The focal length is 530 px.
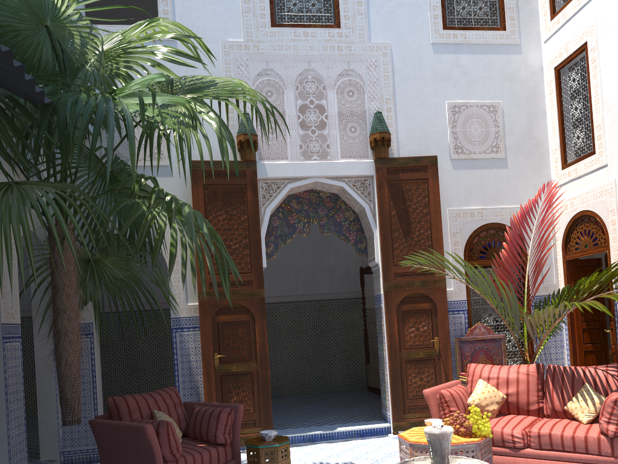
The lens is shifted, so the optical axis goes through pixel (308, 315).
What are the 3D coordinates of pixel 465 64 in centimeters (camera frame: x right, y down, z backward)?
(149, -239, -504)

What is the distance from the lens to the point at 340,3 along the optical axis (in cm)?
488

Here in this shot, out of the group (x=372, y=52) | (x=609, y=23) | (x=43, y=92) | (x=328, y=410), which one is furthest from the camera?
(x=328, y=410)

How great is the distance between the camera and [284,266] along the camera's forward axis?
753cm

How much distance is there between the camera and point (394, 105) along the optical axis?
4.93 m

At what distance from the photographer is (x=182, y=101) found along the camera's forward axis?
9.46ft

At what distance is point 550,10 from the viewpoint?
4.99 meters

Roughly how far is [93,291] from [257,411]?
67.9 inches

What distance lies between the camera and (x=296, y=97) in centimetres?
480

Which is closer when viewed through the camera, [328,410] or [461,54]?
[461,54]

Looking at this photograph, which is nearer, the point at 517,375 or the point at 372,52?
the point at 517,375

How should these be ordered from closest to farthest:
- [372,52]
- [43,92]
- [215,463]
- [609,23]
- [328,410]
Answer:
[43,92]
[215,463]
[609,23]
[372,52]
[328,410]

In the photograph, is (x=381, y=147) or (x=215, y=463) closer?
(x=215, y=463)

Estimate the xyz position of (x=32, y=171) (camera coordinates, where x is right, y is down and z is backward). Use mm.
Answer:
(-2037, -1064, -3900)

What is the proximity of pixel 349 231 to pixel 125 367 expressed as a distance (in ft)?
12.6

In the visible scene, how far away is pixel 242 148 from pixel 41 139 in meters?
2.45

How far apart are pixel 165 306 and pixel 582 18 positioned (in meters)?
5.68

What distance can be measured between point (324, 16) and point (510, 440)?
6361 millimetres

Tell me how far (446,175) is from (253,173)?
1.82 m

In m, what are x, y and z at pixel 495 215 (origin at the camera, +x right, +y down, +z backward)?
(1.78, -0.95, -5.03)

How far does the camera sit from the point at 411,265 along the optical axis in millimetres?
4505

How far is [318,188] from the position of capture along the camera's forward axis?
5.02 m

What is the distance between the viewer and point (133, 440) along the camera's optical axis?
309 centimetres
